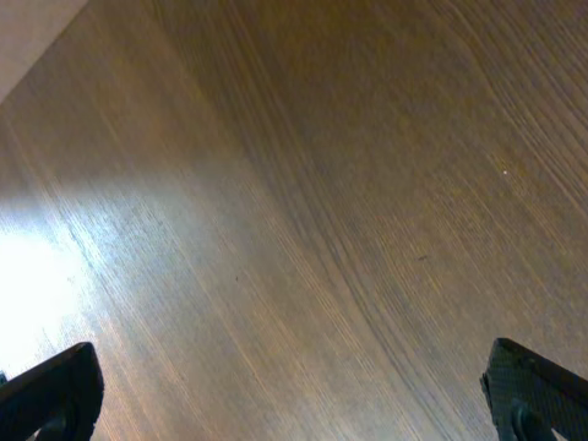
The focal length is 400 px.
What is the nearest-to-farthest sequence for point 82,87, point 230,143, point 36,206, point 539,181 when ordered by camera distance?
point 539,181 < point 230,143 < point 82,87 < point 36,206

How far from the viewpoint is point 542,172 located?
0.866ft

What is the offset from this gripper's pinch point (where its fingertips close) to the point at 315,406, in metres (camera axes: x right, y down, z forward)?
(0.018, 0.118, 0.229)

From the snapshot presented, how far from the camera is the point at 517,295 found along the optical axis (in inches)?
10.71

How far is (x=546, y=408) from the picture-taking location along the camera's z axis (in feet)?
0.237

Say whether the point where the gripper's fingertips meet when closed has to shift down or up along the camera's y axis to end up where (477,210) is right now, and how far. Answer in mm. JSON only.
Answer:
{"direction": "up", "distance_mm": 41}

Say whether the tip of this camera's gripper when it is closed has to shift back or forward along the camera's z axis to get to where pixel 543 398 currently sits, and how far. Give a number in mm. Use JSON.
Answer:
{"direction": "back", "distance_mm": 22}

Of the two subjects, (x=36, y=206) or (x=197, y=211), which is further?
(x=36, y=206)

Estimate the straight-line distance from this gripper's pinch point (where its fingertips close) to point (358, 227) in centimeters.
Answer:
21.8

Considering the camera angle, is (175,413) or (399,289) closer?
(399,289)

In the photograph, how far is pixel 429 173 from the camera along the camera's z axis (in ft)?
0.942

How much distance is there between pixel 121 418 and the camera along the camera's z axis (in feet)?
1.290

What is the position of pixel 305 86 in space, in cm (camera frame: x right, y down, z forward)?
(0.9, -10.6, 31.4)

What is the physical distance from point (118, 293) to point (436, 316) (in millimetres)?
291

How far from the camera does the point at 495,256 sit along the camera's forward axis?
0.904 feet

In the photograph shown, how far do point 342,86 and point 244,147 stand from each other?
0.094 meters

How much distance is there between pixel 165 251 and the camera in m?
0.365

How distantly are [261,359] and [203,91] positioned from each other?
235 millimetres

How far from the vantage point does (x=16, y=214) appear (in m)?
0.426

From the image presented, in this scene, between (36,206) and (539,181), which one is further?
(36,206)

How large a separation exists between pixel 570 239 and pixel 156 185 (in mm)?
330

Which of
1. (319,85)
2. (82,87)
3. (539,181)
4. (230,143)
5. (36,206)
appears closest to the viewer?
(539,181)

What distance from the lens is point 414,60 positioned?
0.287m

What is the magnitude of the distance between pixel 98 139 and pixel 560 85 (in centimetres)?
38.5

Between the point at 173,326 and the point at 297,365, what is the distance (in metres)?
0.122

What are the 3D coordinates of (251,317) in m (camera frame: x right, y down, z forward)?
(-0.036, 0.083, 0.339)

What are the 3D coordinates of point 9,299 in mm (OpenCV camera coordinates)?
(-313, 87, 437)
